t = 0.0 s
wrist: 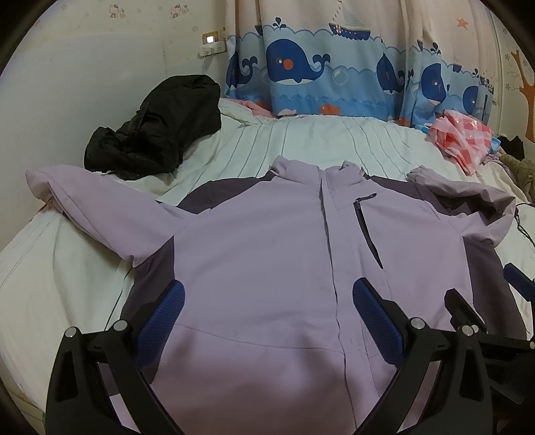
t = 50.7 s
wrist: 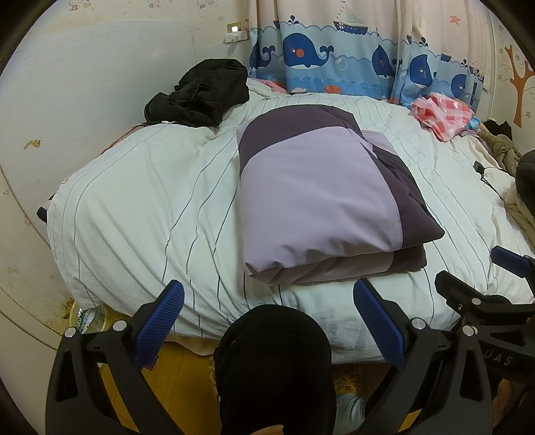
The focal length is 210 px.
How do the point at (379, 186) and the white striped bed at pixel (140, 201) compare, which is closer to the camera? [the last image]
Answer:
The point at (379, 186).
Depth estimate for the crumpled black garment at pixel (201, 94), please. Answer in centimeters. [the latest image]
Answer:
~60 cm.
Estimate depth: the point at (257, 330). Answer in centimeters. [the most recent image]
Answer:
~19 cm.
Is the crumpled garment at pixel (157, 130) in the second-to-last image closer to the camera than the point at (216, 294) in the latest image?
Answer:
No.
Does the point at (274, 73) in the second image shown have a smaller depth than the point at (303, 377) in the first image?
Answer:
No.
